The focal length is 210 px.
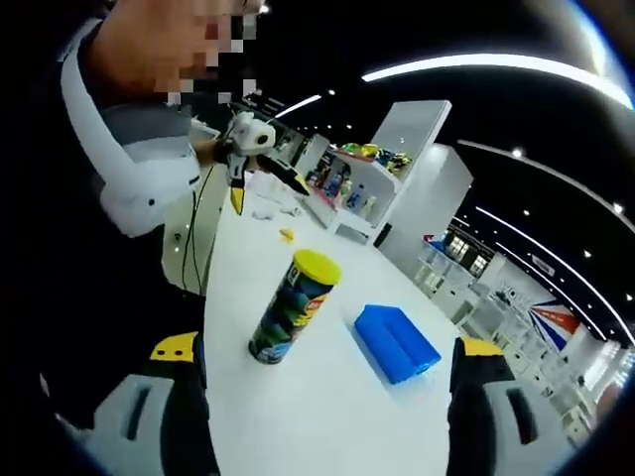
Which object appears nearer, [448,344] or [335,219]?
[448,344]

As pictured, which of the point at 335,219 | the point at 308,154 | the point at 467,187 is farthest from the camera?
the point at 308,154

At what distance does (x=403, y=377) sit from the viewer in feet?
1.250

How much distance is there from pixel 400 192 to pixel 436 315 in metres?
0.864

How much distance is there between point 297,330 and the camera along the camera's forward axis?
287mm

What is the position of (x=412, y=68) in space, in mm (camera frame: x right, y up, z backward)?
(889, 1799, -1535)

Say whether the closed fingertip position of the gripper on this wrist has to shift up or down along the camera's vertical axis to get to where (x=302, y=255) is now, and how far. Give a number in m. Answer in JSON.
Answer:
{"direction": "up", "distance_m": 0.033}

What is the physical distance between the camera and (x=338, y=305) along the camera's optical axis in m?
0.618

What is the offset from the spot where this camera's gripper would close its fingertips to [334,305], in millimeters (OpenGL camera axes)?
(9, -146, -478)

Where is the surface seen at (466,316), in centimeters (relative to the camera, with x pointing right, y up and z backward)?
(162.4, -91.8, -194.0)

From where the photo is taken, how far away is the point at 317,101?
4.482m

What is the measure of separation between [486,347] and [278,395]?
0.319 metres

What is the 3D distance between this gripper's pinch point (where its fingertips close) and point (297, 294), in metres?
0.143

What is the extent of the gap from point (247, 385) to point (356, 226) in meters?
1.246

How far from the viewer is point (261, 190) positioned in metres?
1.242

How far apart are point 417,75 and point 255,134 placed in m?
2.900

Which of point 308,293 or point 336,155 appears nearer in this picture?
point 308,293

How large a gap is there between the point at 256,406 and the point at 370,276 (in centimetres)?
84.3

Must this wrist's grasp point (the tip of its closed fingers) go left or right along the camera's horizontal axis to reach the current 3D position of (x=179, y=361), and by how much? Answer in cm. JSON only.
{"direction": "left", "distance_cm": 7.8}

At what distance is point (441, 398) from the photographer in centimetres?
38.8

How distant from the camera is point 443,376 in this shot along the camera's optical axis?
19.27 inches

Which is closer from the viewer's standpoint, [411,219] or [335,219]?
[335,219]

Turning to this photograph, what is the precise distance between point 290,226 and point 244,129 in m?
0.713

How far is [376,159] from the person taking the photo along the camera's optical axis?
51.68 inches

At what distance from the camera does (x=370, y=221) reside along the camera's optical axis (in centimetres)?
150.9

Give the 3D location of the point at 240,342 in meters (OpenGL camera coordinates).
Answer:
(-0.159, -0.189, -0.323)

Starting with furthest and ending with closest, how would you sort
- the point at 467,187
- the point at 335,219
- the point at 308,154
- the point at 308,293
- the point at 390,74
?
1. the point at 308,154
2. the point at 467,187
3. the point at 390,74
4. the point at 335,219
5. the point at 308,293
